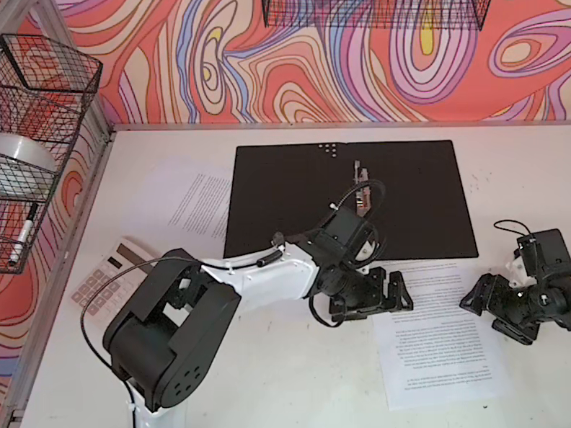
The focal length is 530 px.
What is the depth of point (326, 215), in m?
1.082
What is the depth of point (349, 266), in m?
0.814
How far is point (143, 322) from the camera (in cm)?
51.1
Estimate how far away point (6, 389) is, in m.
0.896
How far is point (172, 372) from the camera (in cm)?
48.4
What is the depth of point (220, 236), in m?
1.039
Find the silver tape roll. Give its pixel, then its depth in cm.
(11, 161), 70.4 cm
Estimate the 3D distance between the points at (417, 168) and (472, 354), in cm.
40.9
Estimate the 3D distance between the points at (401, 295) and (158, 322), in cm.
42.0
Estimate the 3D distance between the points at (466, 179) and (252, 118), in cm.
51.6
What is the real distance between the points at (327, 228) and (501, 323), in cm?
31.7
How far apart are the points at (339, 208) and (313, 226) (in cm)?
29.1
